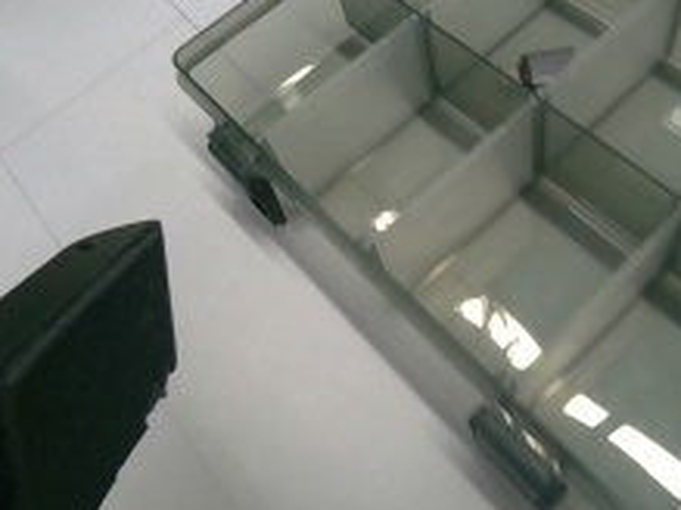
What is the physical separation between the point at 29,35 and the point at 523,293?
0.243m

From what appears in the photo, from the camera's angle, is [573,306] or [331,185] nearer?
[573,306]

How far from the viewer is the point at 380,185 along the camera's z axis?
22.6cm

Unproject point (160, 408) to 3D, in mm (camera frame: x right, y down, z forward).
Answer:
(-54, 46, 214)

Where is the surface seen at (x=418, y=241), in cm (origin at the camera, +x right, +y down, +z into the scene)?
(2.2, -0.4, 18.4)

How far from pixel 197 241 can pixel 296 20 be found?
84mm

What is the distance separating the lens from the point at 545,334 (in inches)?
7.54

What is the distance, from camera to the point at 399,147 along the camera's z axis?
0.230 metres

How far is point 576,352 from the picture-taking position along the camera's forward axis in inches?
7.06

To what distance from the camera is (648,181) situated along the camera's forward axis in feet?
0.522

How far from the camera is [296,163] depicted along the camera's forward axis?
0.208 meters

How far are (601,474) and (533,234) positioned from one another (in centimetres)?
7.1

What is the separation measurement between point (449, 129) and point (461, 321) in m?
0.069

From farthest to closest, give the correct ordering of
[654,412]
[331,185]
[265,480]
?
[331,185] > [265,480] > [654,412]

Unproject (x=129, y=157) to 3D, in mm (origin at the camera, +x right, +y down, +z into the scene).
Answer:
(-78, -37, 260)

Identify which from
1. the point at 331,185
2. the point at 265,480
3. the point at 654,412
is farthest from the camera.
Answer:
the point at 331,185

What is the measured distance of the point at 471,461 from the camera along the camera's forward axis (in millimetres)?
183

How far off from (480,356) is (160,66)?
0.573 ft

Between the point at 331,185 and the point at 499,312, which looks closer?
the point at 499,312

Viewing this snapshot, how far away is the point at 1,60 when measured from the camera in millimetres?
301

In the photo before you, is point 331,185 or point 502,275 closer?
point 502,275

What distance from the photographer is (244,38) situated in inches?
8.83

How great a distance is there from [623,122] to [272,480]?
0.154 m
